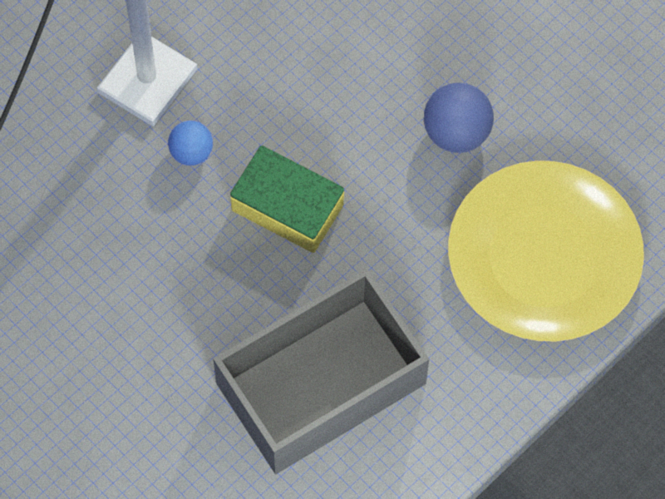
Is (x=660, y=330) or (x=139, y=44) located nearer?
(x=139, y=44)

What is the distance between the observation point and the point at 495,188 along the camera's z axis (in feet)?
7.420

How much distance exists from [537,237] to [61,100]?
18.82 inches

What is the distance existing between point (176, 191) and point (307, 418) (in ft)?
0.853

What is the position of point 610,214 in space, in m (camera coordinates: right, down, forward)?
(0.262, -0.033, 2.254)

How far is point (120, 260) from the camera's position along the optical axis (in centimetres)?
224.7

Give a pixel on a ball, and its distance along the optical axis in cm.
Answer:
(190, 143), 225.0 cm

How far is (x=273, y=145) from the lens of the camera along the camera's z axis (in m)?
2.294

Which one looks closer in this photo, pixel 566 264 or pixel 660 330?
pixel 566 264

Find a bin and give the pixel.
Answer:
[321,371]

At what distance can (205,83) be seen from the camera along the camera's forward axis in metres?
2.319

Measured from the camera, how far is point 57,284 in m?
2.238

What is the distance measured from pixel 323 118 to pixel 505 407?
33.7 centimetres

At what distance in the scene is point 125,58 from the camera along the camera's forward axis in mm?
2312

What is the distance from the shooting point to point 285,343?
220.0 cm

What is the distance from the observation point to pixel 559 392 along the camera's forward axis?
7.217 ft

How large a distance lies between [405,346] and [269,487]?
17.7 centimetres

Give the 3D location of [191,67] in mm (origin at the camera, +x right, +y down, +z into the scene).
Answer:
(-136, -175, 2310)
